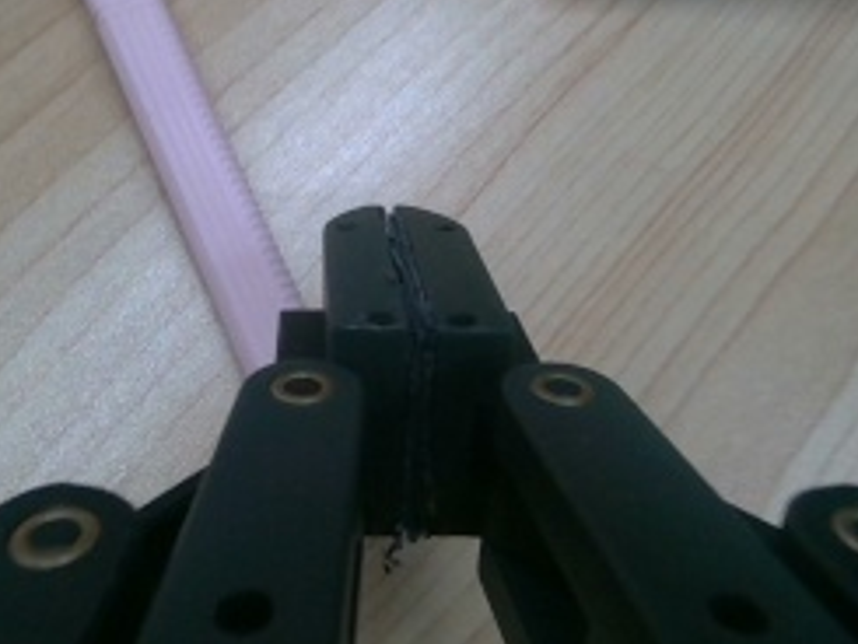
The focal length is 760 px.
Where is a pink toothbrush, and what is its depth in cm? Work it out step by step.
Location: (162, 127)
Edges: (139, 120), (203, 93)
Apparent size = √((203 − 139)² + (120 − 93)²) = 69 px
Physical size ≈ 1.2 cm
Distance from the camera = focal length × physical size ÷ apparent size = 760 × 1.2 ÷ 69 = 13.2 cm
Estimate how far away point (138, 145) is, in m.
0.13
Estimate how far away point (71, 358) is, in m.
0.12
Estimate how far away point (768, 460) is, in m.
0.12
